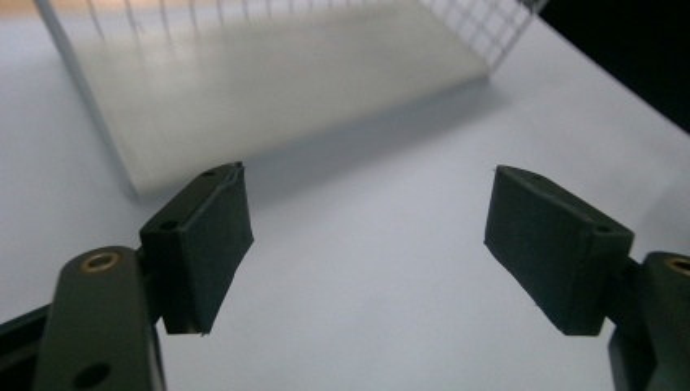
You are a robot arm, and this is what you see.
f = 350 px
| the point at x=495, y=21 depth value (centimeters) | 50.8 |
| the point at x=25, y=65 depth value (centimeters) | 26.3 |
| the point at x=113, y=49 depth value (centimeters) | 27.7 |
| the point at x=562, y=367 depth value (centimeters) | 24.4 |
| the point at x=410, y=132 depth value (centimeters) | 33.5 |
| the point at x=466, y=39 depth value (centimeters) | 45.8 |
